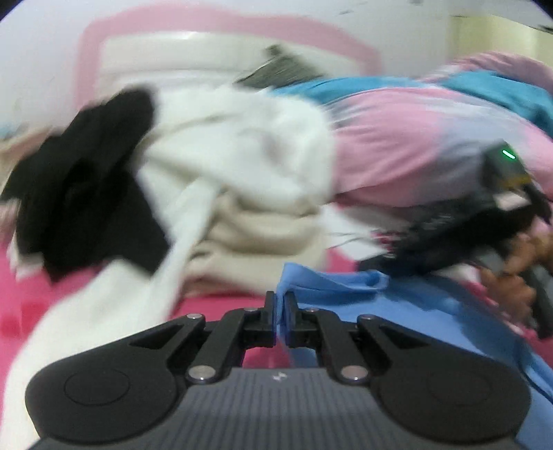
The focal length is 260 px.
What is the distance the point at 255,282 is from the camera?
0.211 metres

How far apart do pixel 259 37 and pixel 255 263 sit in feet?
3.615

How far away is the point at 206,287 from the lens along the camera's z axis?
0.684 feet

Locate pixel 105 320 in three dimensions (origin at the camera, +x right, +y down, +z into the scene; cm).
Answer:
(-13.9, 6.8, 15.9)

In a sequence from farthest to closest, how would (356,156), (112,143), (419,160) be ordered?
(356,156) → (419,160) → (112,143)

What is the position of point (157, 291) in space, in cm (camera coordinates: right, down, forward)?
(-10.0, 4.6, 18.6)

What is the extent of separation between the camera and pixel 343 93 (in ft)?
1.337

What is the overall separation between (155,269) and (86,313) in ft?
0.240

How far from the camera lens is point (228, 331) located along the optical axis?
0.267ft

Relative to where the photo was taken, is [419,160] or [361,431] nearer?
[361,431]

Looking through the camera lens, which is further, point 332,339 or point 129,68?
point 129,68

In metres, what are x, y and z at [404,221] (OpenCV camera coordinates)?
(0.196, -0.020, 0.378)

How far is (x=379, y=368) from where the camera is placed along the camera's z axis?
66 mm

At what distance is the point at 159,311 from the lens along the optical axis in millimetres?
177

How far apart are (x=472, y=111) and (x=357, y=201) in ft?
0.763

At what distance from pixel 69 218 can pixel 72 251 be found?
3.6 cm

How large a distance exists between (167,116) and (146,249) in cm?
15.7

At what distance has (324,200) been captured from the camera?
37.8 cm

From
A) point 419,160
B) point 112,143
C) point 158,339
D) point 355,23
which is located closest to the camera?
point 158,339

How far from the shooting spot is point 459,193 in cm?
28.4

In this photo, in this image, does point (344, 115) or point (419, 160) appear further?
point (344, 115)

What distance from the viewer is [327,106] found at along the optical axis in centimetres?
41.9

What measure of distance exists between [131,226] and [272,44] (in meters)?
1.100
